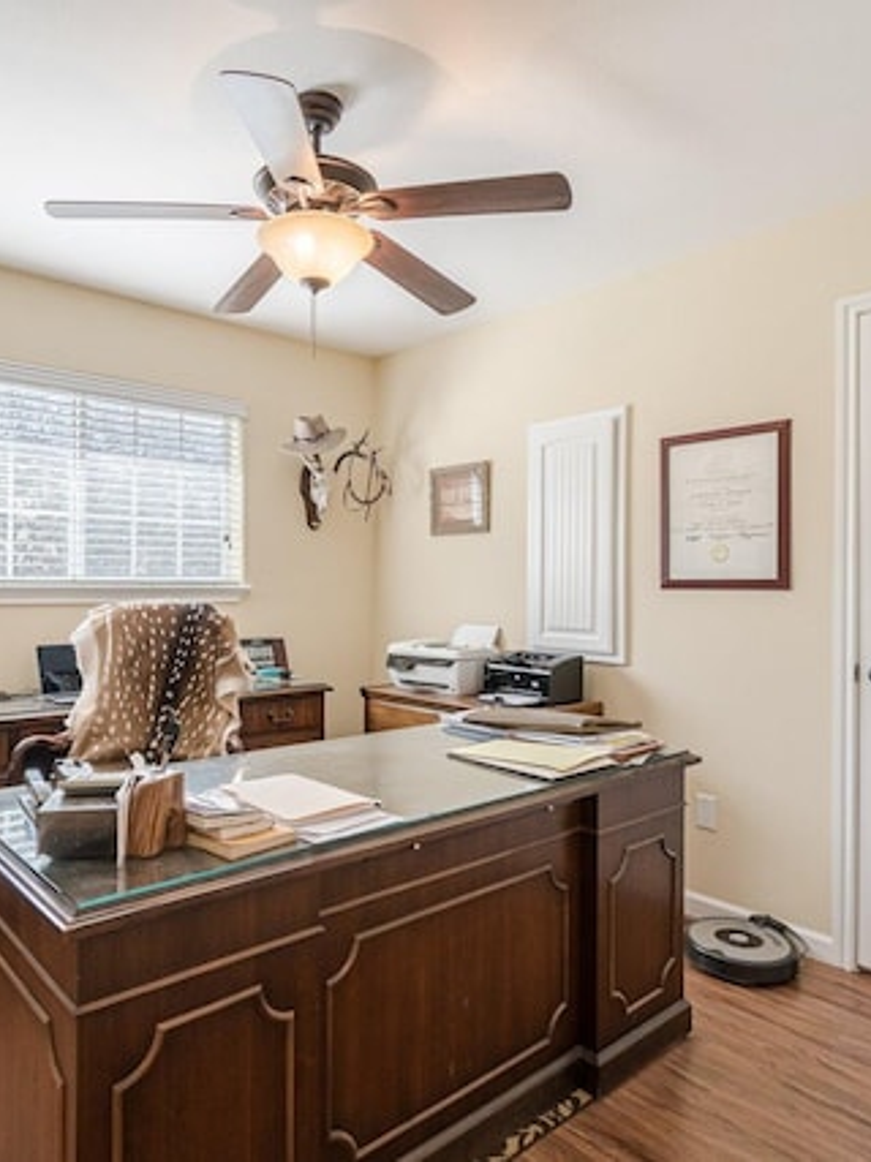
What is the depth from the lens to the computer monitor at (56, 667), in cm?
335.7
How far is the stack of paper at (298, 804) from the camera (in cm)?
159.4
